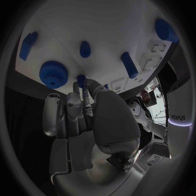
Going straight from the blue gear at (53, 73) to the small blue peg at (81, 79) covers 64 millimeters.
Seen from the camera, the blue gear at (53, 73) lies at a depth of 75 millimeters.
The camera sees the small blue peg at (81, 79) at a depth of 124 millimeters.
